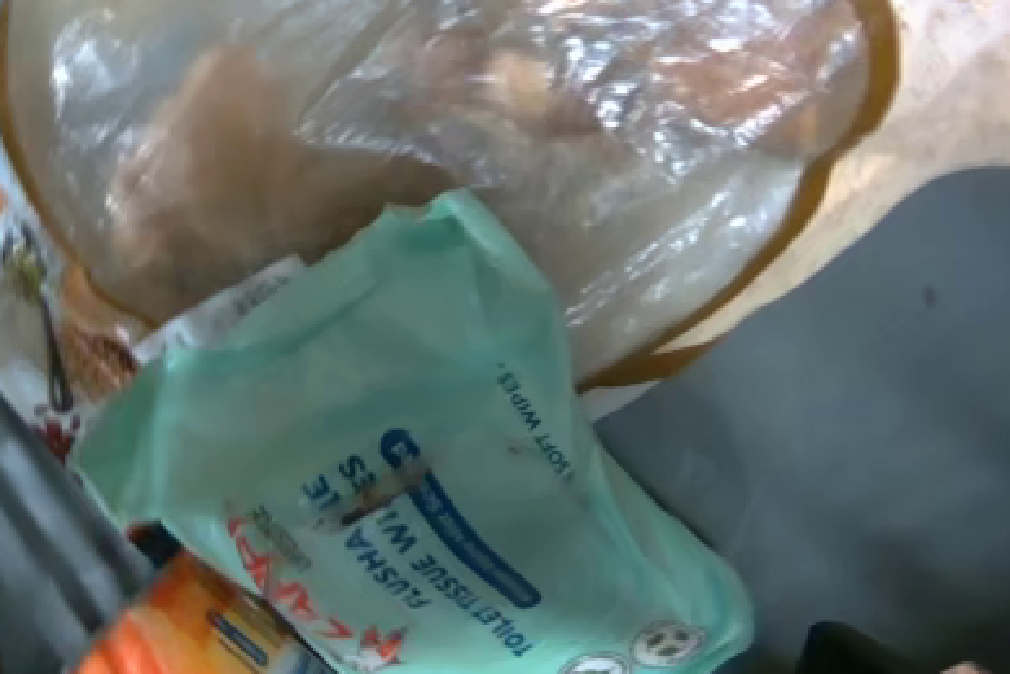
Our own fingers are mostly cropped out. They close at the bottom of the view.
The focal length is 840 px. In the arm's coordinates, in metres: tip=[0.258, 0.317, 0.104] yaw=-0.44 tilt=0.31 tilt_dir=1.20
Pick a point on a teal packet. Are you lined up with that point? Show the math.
Teal packet: at (361, 452)
Where the gripper would land: (381, 563)
Gap right in the image ≈ -0.003 m
Gap up in the image ≈ 0.018 m
Image right, in the arm's axes = (cos(yaw), sin(yaw)) = (cos(-0.44), sin(-0.44)) = (0.905, -0.426)
Image up, in the arm's axes = (-sin(yaw), cos(yaw)) = (0.426, 0.905)
Move = gap right × image right + gap up × image up = -0.003 × (0.905, -0.426) + 0.018 × (0.426, 0.905) = (0.005, 0.018) m
Target = tip + move = (0.258, 0.317) + (0.005, 0.018) = (0.263, 0.335) m
Distance to move = √(0.005² + 0.018²) = 0.019 m
Lined up (within 0.02 m)? 0.019 < 0.02, so yes
